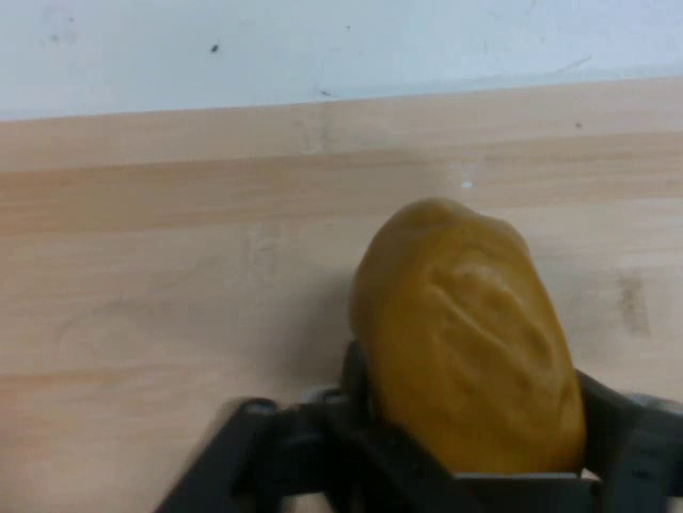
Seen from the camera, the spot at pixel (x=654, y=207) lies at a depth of 236 mm.
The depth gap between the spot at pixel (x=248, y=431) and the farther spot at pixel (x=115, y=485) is 96 mm.
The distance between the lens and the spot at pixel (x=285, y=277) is 229 mm.
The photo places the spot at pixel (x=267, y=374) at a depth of 223 mm.
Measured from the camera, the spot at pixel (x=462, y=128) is 240 mm away.
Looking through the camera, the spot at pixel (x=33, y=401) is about 221 mm away.
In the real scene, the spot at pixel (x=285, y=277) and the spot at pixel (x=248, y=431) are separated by 112 mm, point to point.
